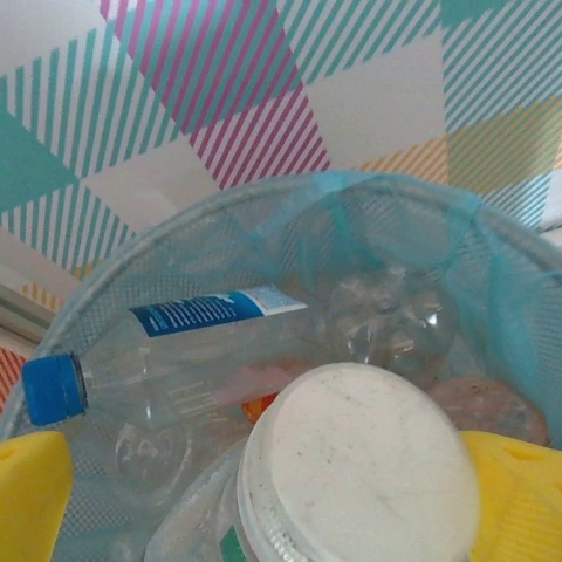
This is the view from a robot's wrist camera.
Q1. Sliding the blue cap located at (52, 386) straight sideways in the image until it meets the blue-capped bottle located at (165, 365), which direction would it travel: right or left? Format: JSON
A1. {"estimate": "right"}

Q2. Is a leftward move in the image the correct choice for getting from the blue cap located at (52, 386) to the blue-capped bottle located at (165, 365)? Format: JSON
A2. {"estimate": "no"}

